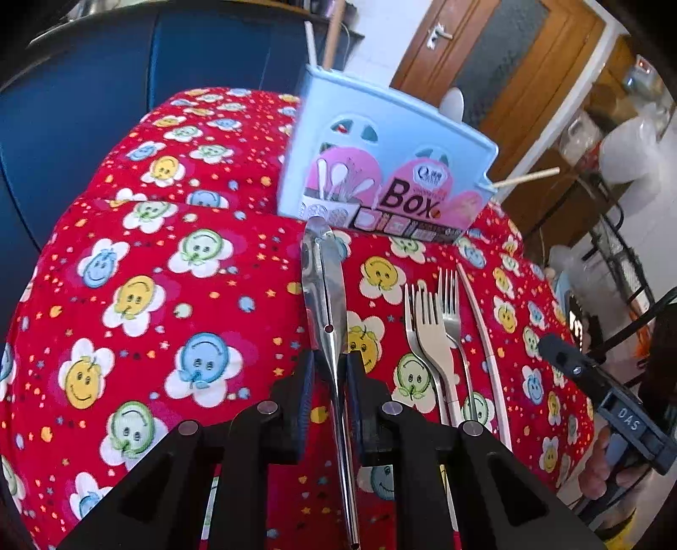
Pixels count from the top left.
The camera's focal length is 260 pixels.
- How far back from the lens is the spot at pixel (269, 258)? [centimetres] Answer in JSON.
- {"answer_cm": 16.2}
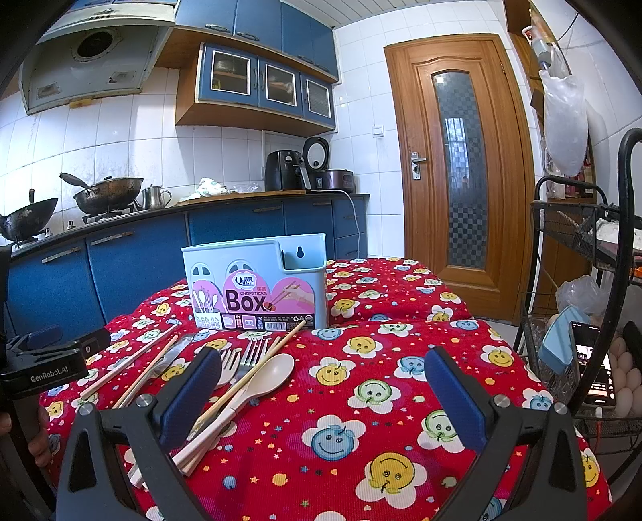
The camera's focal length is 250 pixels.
- How far back from the lens is the spot at pixel (352, 317)? [centimetres] Answer in JSON.
- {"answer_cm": 33.5}
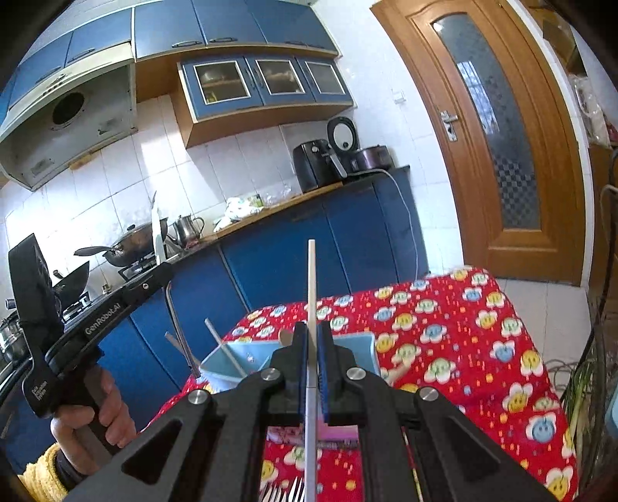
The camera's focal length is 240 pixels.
- How far back from the lens is the spot at pixel (426, 316)? [centimetres] Answer in JSON.
- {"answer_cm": 34.1}
